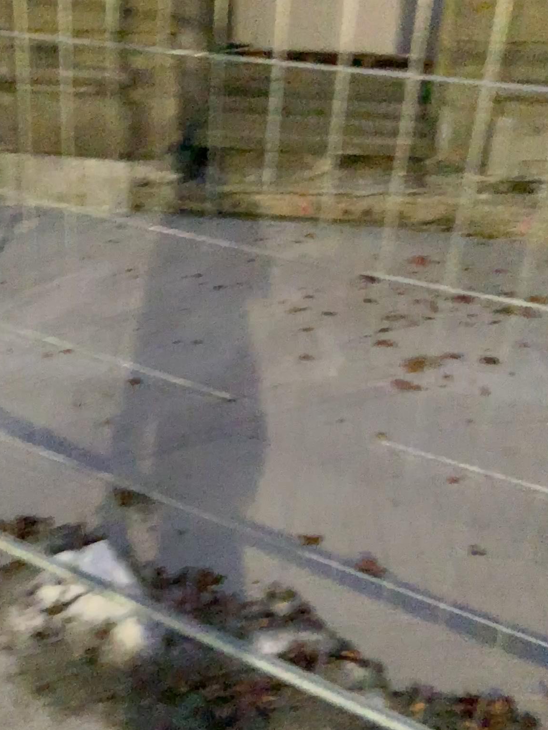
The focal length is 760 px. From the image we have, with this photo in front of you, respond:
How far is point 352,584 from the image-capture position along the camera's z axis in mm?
2241

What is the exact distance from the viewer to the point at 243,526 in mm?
2469

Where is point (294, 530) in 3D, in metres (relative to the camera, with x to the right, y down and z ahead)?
(0.07, 0.54, 2.47)

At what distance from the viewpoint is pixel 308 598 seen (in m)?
2.16

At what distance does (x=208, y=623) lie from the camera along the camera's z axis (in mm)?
1987

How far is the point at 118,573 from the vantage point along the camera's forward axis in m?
2.14

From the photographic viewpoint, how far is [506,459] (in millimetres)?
3042

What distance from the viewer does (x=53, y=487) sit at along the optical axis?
2.62 metres

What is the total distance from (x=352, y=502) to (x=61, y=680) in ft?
3.99

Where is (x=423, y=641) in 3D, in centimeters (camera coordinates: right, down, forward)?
(40, 74, 203)

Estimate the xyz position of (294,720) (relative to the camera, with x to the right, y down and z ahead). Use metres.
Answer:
(0.05, 0.83, 1.75)

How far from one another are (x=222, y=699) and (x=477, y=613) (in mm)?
802

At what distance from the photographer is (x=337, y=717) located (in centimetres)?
177

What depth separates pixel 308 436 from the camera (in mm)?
3092
